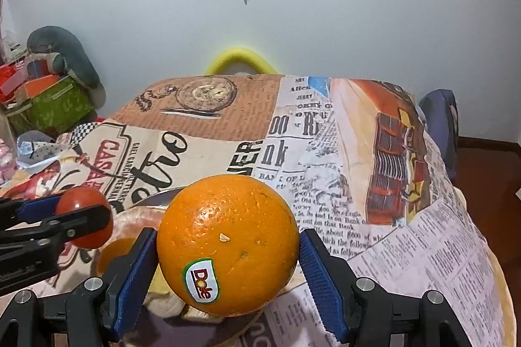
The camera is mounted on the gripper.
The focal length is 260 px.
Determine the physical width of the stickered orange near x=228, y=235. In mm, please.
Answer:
61 millimeters
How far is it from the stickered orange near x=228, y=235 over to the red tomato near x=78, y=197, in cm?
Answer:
13.0 centimeters
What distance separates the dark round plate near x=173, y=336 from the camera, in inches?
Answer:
7.2 inches
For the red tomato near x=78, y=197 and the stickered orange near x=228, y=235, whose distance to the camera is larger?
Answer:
the red tomato
